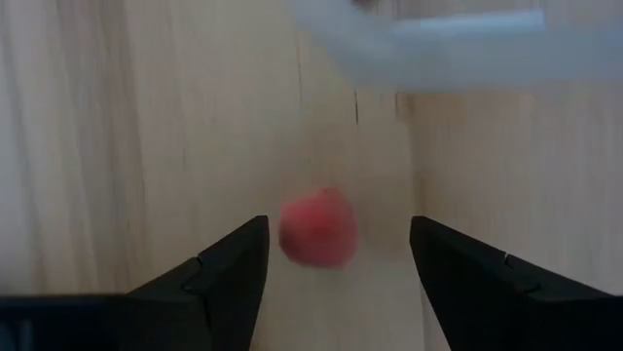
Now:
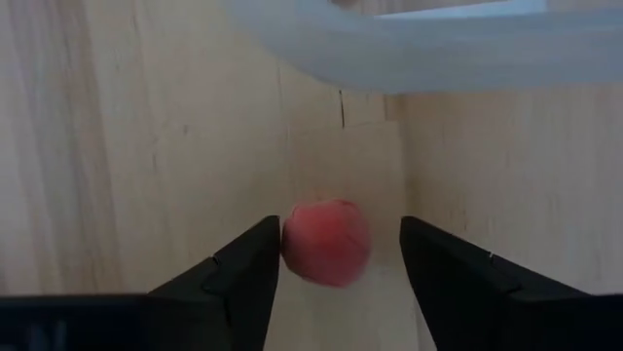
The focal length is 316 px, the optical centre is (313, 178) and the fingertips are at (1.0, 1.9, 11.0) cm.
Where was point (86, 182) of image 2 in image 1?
[120, 173]
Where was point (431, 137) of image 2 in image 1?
[437, 137]
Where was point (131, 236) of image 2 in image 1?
[161, 225]
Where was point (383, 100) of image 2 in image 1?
[394, 101]
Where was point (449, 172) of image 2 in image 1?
[453, 170]
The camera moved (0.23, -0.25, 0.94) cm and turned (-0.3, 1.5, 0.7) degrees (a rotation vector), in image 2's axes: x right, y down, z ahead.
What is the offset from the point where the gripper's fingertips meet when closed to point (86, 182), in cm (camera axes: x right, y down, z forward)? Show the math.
Same point in image 1: (120, 173)
Lens distortion: small
With the camera's turn undone = (120, 173) rotated by (0.3, -1.5, -0.7) degrees = (108, 174)
Parallax in x = 108 − 86 = 22 px
Pixels from centre = 108 − 313 = -205 px
Depth = (focal length × move right − pixels from centre × move ahead) ÷ parallax = (316 × 0.23 − (-205) × 0.94) ÷ 22 = (72.68 − (-192.7)) ÷ 22 = 265.38 ÷ 22 = 12.1 cm
Right of the camera = (x − centre x) × depth ÷ focal length = (86 − 313) × 12.1 ÷ 316 = -8.7 cm
Down from the camera = (y − centre y) × depth ÷ focal length = (182 − 178) × 12.1 ÷ 316 = 0.2 cm
From the fingertips = (right, down, depth) − fingertips = (-8.7, 0.2, 12.1) − (1.0, 1.9, 11.0) = (-9.7, -1.7, 1.1) cm
Between the fingers? no
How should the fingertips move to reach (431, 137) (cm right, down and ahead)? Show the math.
Same point in image 1: (437, 137)
Lens distortion: small
With the camera's turn undone = (437, 137) rotated by (0.3, -1.5, -0.7) degrees = (427, 134)
Parallax in x = 427 − 431 = -4 px, too small to triangulate
Depth by eye ≈ 11.7 cm
Right of the camera = (x − centre x) × depth ÷ focal length = (431 − 313) × 11.7 ÷ 316 = 4.4 cm
Down from the camera = (y − centre y) × depth ÷ focal length = (137 − 178) × 11.7 ÷ 316 = -1.5 cm
From the fingertips = (right, down, depth) − fingertips = (4.4, -1.5, 11.7) − (1.0, 1.9, 11.0) = (3.4, -3.4, 0.7) cm
Between the fingers? no
